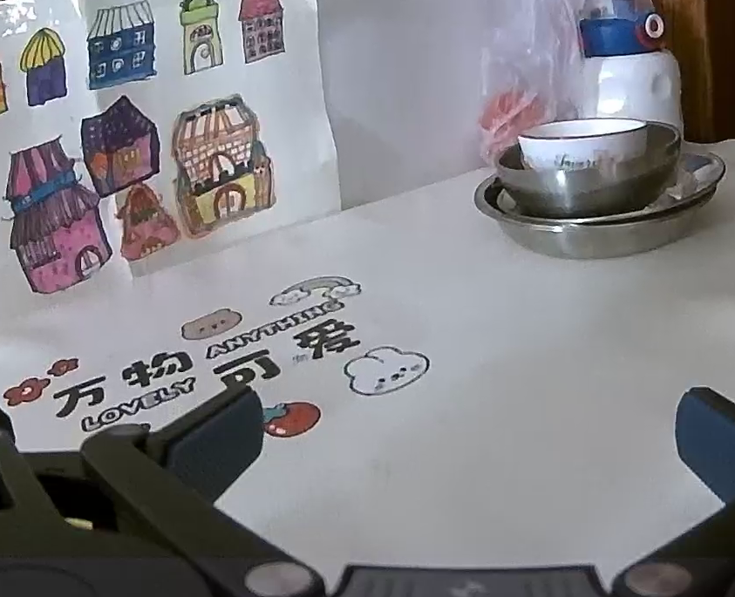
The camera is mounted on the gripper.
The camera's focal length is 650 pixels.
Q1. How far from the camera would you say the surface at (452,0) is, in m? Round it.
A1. 0.55 metres.

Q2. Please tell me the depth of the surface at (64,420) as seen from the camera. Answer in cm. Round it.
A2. 32 centimetres.

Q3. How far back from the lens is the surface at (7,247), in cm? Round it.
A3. 44 centimetres.

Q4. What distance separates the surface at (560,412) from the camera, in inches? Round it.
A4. 10 inches.

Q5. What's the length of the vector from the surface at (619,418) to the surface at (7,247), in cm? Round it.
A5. 44 centimetres.

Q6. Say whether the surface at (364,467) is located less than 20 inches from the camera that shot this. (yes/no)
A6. Yes.

